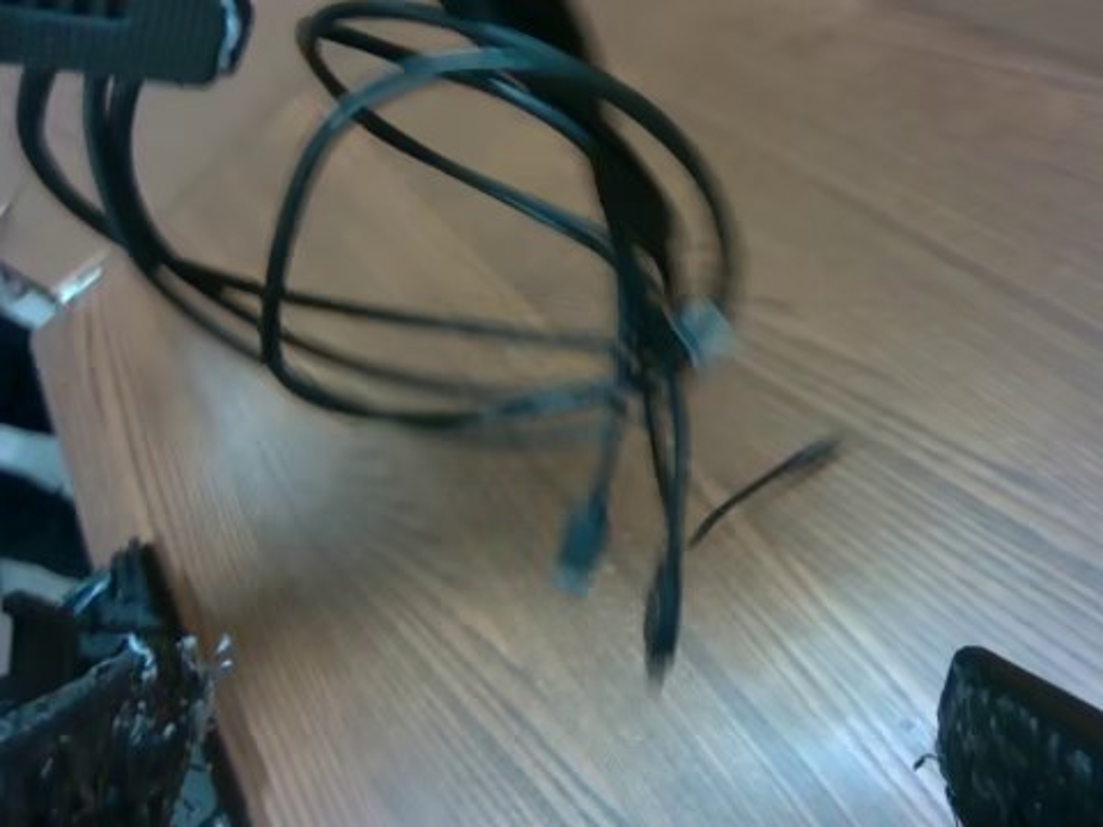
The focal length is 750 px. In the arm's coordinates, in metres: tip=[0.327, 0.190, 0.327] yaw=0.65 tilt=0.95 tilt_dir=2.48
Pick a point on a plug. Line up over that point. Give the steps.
Plug: at (584, 531)
Spot straight below the gripper: (808, 769)
Error right in the picture ~ -0.123 m
Error up in the picture ~ 0.140 m
Picture right, in the arm's axes = (cos(yaw), sin(yaw)) = (cos(0.65), sin(0.65)) = (0.796, 0.605)
Picture up, in the arm's axes = (-sin(yaw), cos(yaw)) = (-0.605, 0.796)
Move = error right * picture right + error up * picture up = -0.123 * (0.796, 0.605) + 0.140 * (-0.605, 0.796) = (-0.183, 0.037) m
New position = tip + move = (0.327, 0.190) + (-0.183, 0.037) = (0.144, 0.227) m
Length of the move = sqrt((-0.183)**2 + 0.037**2) = 0.187 m
Lined up before the move (within 0.02 m)? 0.187 >= 0.02, so no
